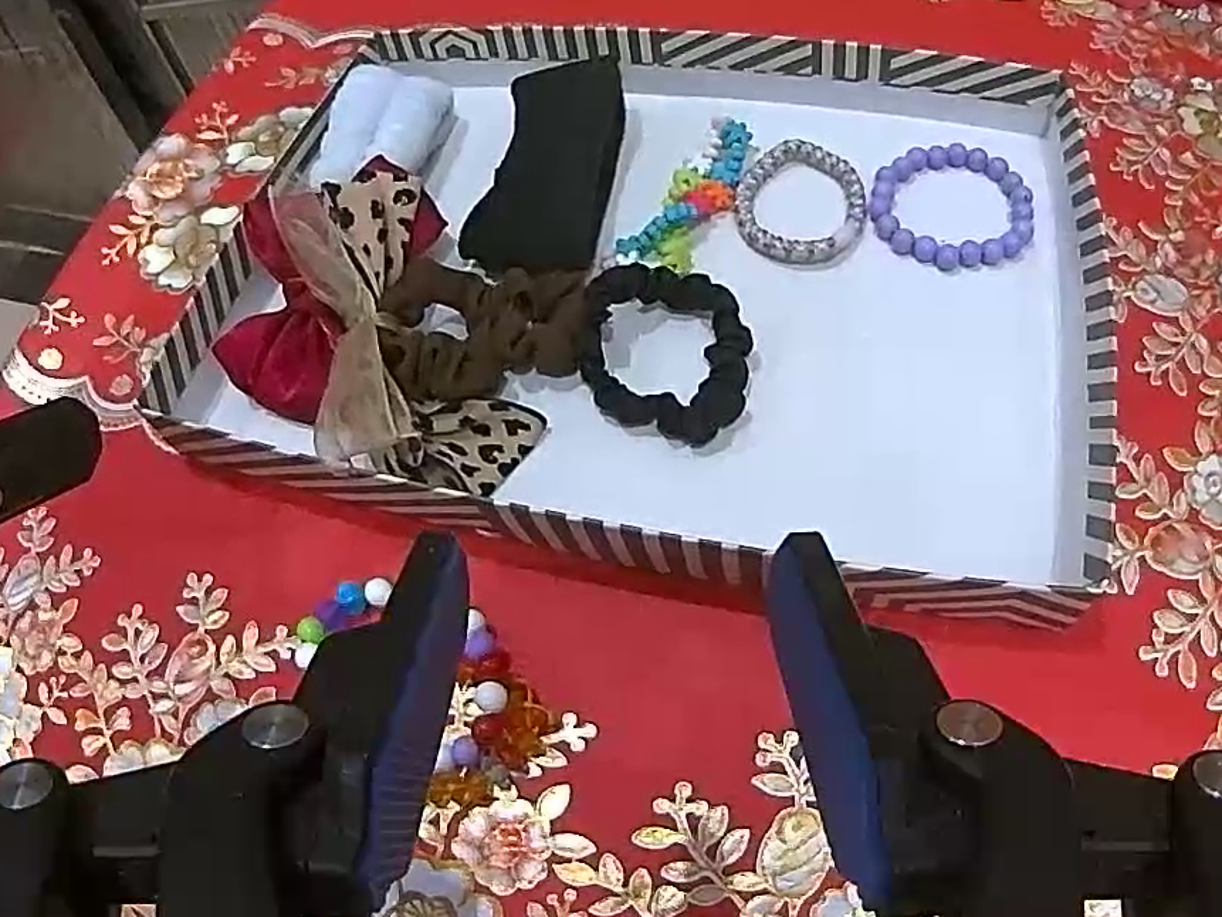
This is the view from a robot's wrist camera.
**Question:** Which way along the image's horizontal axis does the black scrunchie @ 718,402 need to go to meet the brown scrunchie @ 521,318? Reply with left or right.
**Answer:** left

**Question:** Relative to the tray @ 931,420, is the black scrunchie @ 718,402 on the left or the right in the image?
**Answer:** left

